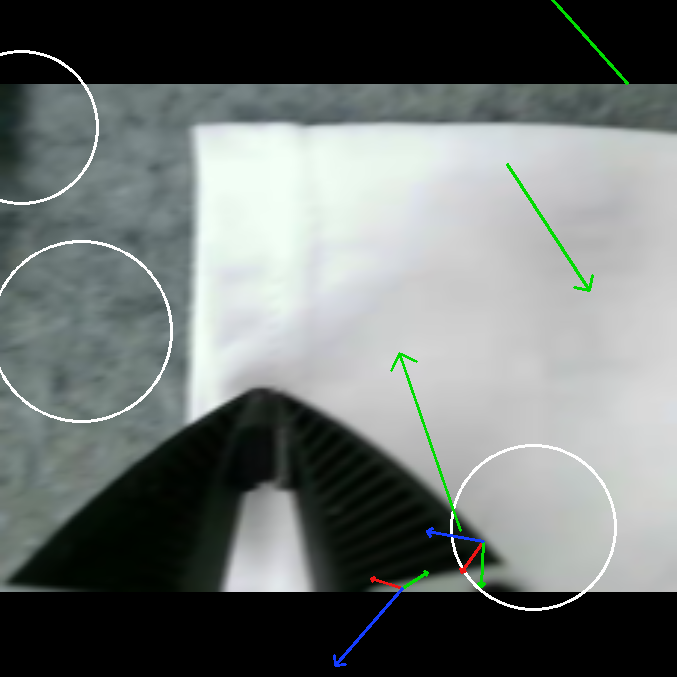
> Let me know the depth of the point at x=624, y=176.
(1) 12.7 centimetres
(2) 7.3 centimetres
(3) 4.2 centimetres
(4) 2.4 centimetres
1
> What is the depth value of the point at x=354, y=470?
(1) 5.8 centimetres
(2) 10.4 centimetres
2
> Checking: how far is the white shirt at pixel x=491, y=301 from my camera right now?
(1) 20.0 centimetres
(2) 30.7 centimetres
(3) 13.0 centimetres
3
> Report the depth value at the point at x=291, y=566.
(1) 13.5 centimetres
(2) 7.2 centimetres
1
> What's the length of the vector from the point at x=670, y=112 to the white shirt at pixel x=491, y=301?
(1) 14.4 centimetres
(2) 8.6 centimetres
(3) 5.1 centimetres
3
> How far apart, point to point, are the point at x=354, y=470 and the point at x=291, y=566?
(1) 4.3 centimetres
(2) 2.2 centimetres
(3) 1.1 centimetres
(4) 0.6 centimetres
1
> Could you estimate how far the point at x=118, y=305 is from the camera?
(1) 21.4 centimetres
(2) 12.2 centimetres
2
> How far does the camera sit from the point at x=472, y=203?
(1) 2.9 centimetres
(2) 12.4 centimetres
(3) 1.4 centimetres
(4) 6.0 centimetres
2
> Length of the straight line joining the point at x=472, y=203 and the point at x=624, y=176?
3.1 centimetres.
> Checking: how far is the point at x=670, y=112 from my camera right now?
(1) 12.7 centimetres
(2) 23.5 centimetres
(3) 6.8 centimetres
1
